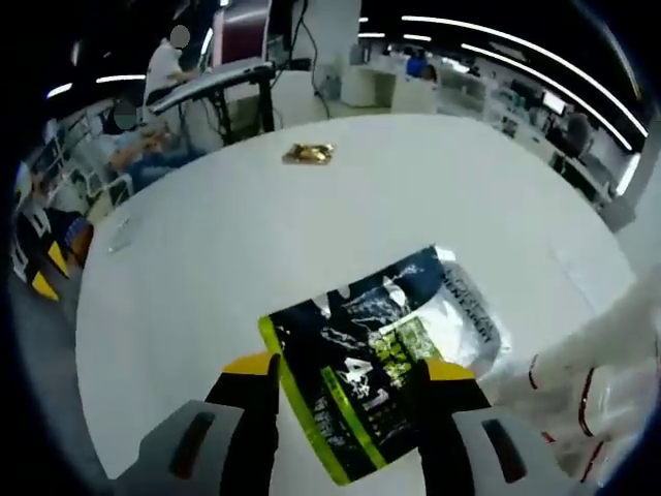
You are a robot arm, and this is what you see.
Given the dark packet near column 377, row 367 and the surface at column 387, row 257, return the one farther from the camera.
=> the surface at column 387, row 257
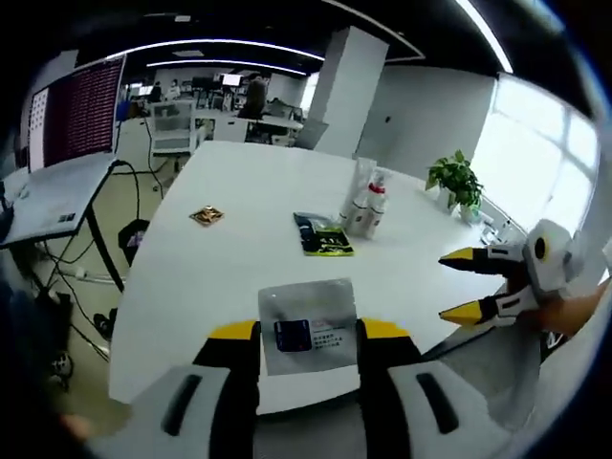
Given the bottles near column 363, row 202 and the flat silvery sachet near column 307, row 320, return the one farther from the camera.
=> the bottles
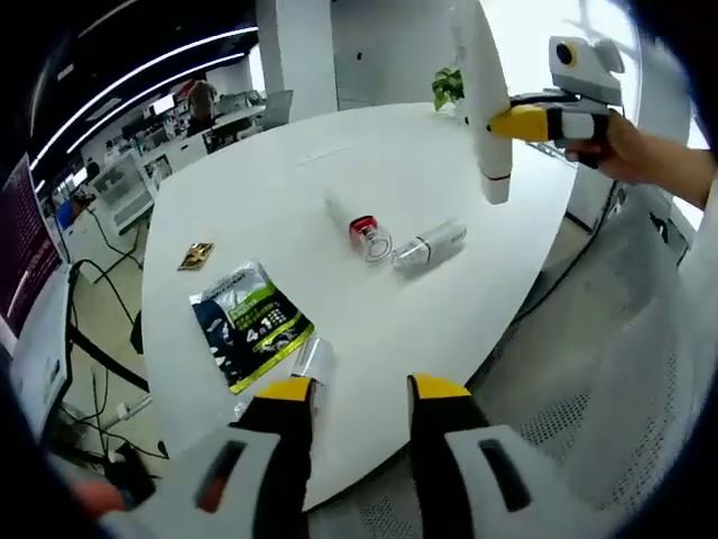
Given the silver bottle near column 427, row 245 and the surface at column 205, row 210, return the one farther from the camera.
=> the surface at column 205, row 210
